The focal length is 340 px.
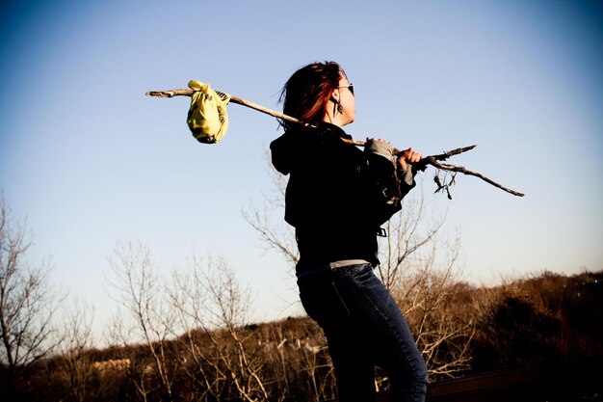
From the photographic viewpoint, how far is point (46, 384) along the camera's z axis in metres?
20.3

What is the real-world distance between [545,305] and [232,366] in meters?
17.1

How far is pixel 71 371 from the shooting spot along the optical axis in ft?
65.5

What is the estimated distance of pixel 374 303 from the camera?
117 cm

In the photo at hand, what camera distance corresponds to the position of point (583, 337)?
15.1m

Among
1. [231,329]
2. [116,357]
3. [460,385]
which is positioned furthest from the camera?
[116,357]

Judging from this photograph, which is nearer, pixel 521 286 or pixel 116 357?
pixel 521 286

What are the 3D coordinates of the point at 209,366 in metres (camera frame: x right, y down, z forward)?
(-5.27, 9.50, 19.75)

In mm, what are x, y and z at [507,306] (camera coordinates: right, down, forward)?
(10624, 5424, 17797)

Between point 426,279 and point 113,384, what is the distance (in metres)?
20.1

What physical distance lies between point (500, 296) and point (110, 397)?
2347 cm

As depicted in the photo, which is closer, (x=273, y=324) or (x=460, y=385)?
(x=460, y=385)

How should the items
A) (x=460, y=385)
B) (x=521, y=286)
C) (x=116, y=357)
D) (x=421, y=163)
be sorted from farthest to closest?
(x=116, y=357) > (x=521, y=286) > (x=460, y=385) > (x=421, y=163)

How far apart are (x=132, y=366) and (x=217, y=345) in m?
8.36

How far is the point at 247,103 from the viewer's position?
1.47 meters

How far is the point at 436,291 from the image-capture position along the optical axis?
14.1m

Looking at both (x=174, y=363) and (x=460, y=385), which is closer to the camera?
(x=460, y=385)

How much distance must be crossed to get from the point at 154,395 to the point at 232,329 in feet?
30.5

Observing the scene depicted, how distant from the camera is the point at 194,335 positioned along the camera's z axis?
1841cm

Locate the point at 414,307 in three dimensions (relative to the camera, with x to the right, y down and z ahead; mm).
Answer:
(4286, 4013, 13047)

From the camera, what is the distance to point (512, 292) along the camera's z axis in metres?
17.8

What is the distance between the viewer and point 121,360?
22.5 meters

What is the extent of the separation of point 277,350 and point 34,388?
14137mm
